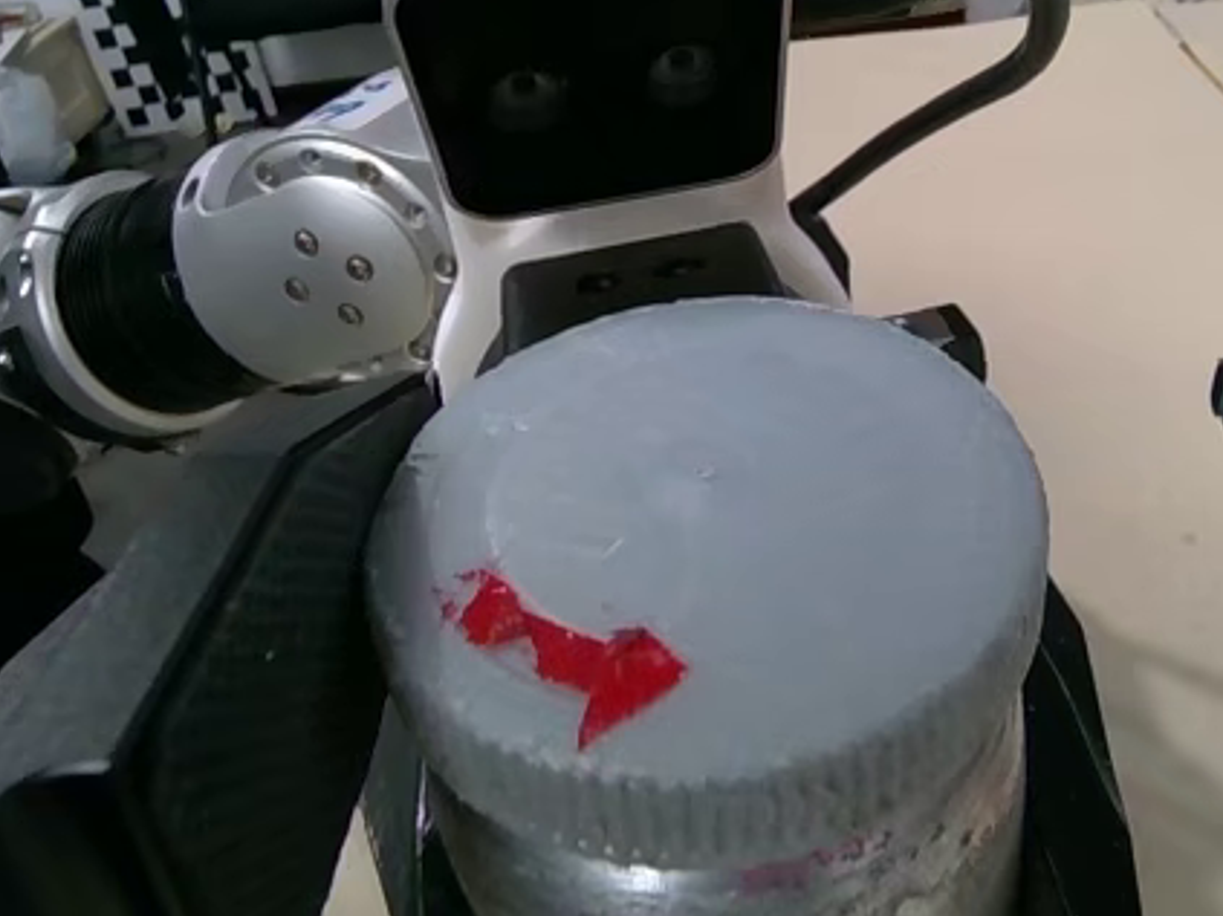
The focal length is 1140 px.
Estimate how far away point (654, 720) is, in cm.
6.6
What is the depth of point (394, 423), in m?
0.086
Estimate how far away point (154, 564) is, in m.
0.064
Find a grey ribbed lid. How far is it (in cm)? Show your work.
Pixel: (773, 486)
Endpoints: (371, 583), (1045, 583)
Span in pixels = 1045 - 371 = 674 px
Physical span ~ 4.5 cm
Distance from the camera = focal length * physical span / span in pixels = 1140 * 4.5 / 674 = 7.6 cm
